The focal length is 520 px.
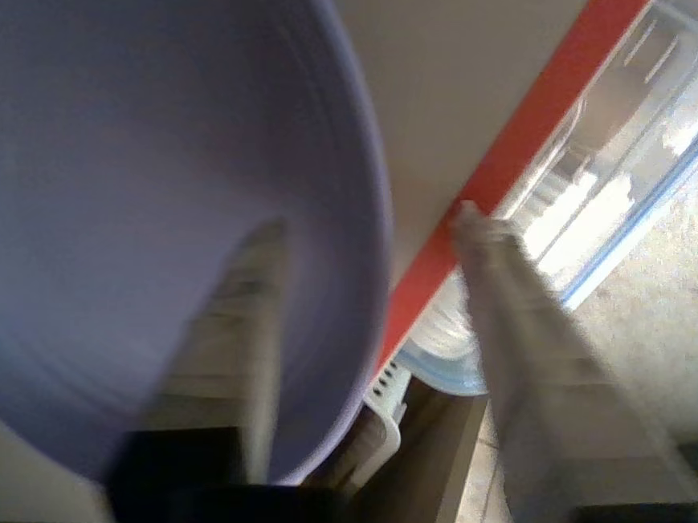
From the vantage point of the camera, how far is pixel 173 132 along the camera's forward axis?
5.53 inches

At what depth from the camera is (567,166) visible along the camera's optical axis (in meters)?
0.299

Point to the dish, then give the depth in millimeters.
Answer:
[99, 194], 159 millimeters

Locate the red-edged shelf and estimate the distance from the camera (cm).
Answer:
(524, 139), 11.1 cm

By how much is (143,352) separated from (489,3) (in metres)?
0.146

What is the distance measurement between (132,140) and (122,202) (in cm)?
2.1

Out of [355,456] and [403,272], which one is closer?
[403,272]

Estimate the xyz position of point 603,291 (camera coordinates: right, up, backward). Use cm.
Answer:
(29.0, -3.4, -59.3)

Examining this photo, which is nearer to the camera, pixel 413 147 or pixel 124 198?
pixel 413 147

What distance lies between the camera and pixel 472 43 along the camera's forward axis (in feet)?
0.343

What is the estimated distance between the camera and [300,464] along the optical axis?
133 millimetres

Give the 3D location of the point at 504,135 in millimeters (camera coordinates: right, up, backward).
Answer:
(33, 27, -111)

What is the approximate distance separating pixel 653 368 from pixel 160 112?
633 mm

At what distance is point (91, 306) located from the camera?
0.174 m

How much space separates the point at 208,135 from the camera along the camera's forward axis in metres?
0.136

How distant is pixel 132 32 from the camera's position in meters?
0.130

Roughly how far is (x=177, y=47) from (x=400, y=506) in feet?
1.424

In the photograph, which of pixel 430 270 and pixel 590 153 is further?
pixel 590 153

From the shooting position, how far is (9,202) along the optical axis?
6.50 inches
